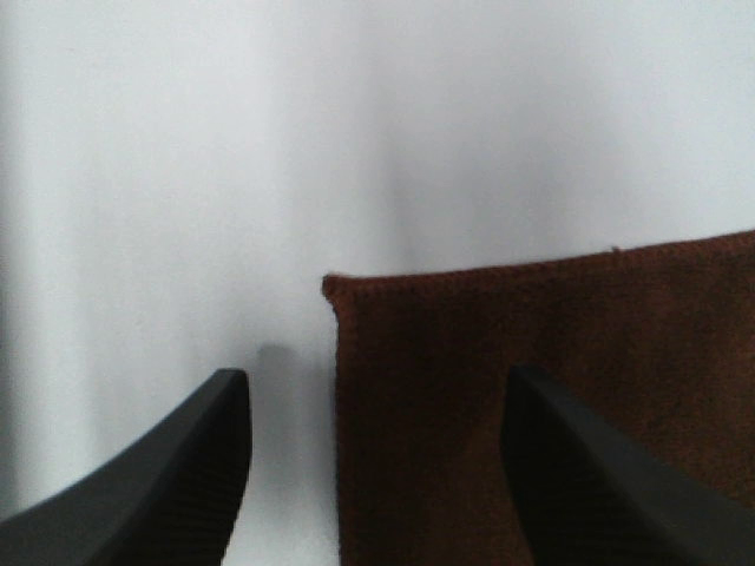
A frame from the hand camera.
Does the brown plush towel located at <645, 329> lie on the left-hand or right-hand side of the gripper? Right.
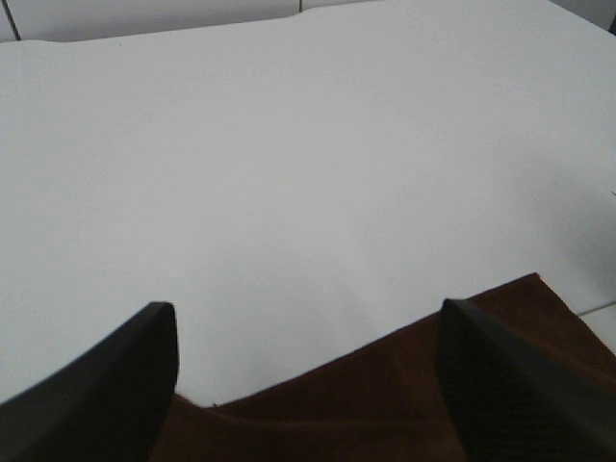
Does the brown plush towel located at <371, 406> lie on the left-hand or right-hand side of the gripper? Right.
